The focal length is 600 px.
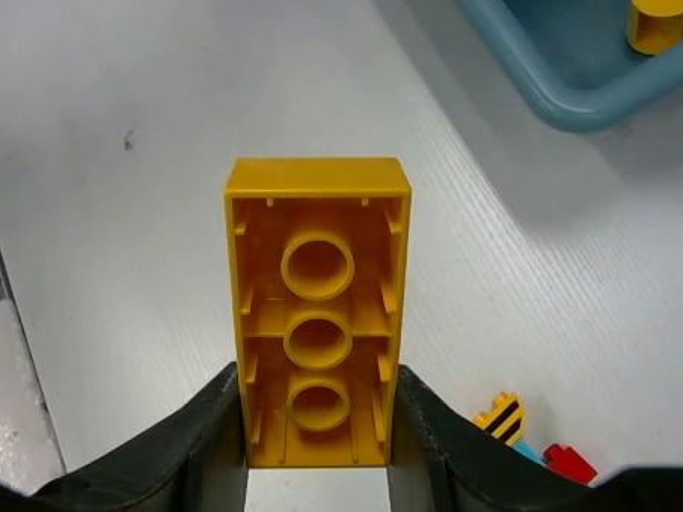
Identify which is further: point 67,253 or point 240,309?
point 67,253

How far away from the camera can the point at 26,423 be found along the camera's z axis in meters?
0.42

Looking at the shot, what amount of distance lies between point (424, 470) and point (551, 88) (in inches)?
10.12

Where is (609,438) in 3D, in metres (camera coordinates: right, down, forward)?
(0.149, 0.102, 0.329)

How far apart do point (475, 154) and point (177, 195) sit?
219 mm

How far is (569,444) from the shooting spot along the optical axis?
0.33 m

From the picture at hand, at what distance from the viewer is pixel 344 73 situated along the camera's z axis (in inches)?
17.40

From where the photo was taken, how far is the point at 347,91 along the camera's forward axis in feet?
1.43

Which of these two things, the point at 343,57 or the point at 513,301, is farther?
the point at 343,57

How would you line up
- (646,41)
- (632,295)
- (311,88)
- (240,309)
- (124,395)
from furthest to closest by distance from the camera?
(311,88), (124,395), (646,41), (632,295), (240,309)

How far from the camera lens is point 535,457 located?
32.0cm

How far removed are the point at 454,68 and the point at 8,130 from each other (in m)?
0.38

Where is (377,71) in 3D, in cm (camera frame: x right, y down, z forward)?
(2.5, -13.2, 43.5)

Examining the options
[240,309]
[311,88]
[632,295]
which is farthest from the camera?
[311,88]

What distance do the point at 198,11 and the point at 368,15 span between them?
146 millimetres

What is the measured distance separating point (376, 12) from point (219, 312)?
248 millimetres

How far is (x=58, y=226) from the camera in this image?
46.8 centimetres

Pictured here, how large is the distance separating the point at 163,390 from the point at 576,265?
11.12 inches

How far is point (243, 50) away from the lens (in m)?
0.47

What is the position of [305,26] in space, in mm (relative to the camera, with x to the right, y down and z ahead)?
(-28, -175, 463)

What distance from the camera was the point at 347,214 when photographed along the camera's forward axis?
0.11 m

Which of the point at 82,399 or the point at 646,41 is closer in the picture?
the point at 646,41

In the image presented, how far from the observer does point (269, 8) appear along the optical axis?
1.564ft
